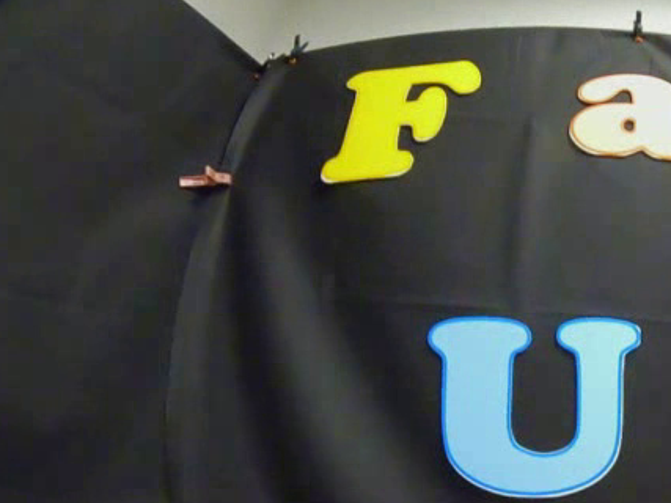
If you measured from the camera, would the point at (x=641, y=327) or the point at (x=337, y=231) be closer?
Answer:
The point at (x=641, y=327)
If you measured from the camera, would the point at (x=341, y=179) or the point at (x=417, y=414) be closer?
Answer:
The point at (x=417, y=414)
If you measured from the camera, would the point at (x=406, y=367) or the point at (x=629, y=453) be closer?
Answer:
The point at (x=629, y=453)
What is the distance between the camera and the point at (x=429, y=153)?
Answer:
36.0 inches
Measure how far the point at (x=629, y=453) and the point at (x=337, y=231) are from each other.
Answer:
25.7 inches
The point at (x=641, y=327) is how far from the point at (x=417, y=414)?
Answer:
15.2 inches
